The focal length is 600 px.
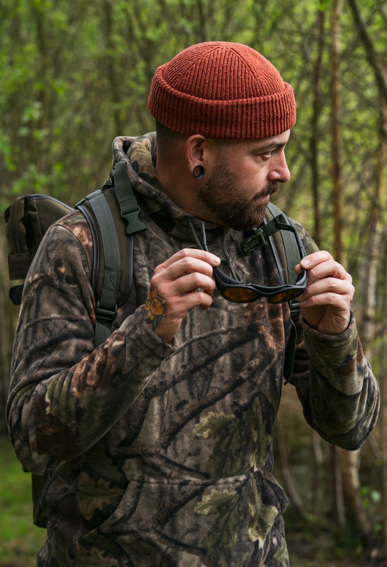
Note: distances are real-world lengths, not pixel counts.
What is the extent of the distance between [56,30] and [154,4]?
3584 mm

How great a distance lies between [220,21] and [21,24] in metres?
4.64

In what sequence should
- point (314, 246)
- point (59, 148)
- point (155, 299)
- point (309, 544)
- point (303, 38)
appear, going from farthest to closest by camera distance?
point (59, 148), point (309, 544), point (303, 38), point (314, 246), point (155, 299)

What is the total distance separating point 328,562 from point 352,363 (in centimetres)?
482

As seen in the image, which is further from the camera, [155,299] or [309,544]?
[309,544]

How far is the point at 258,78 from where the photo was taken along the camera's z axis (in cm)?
189

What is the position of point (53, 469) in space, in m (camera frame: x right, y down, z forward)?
(-0.48, 0.64, 2.07)

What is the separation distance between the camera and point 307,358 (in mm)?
2182

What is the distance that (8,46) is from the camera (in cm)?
1120

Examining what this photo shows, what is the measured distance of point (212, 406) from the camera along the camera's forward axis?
1911 mm

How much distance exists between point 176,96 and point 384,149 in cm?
410

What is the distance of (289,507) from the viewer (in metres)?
6.84

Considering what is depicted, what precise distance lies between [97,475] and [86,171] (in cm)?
885

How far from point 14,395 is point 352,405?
3.47 ft

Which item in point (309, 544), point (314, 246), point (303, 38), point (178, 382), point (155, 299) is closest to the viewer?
point (155, 299)

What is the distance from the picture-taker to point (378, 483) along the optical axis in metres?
6.57

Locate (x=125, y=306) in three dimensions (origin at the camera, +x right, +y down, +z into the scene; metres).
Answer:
(-0.21, 0.07, 1.86)

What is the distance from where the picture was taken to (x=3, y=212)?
11.2 meters

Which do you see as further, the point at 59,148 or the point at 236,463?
the point at 59,148

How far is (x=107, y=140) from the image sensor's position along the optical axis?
36.0 ft

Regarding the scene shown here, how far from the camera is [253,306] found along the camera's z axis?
6.59ft

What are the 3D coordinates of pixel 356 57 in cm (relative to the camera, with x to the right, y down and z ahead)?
(133, -184, 495)

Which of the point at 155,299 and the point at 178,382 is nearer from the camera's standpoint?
the point at 155,299
